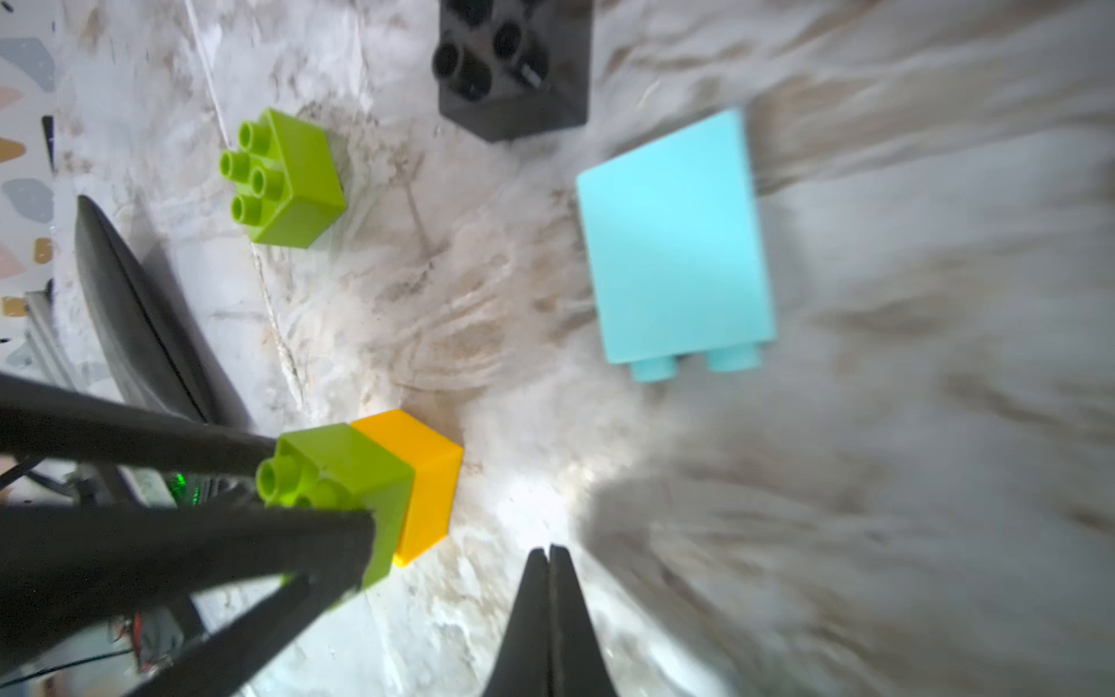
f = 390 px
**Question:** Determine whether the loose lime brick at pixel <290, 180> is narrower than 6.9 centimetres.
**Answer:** yep

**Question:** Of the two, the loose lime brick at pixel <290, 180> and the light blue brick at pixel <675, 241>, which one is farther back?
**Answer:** the loose lime brick

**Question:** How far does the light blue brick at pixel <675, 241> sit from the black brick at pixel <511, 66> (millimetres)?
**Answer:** 47 millimetres

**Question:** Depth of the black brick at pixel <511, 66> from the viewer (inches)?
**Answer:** 3.1 inches

